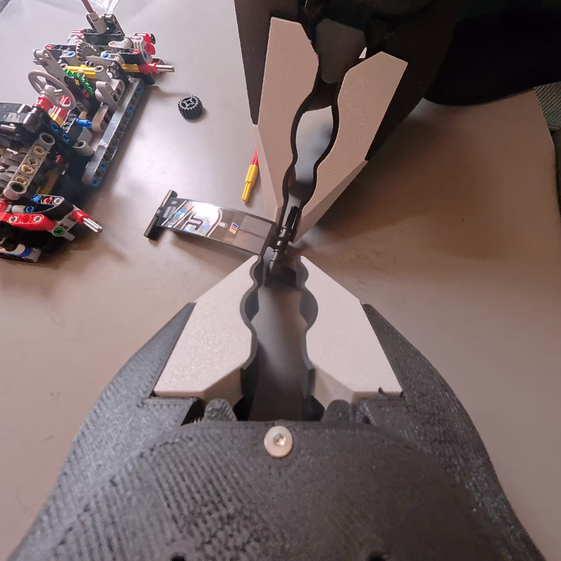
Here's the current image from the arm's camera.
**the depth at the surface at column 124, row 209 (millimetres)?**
about 182 mm

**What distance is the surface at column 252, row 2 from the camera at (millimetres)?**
about 101 mm

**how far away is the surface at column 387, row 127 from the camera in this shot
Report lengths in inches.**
about 4.6 in

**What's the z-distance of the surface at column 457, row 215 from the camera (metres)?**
about 0.171 m

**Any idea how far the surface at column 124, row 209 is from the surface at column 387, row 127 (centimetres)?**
about 18.7 cm

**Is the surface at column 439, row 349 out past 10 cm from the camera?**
yes

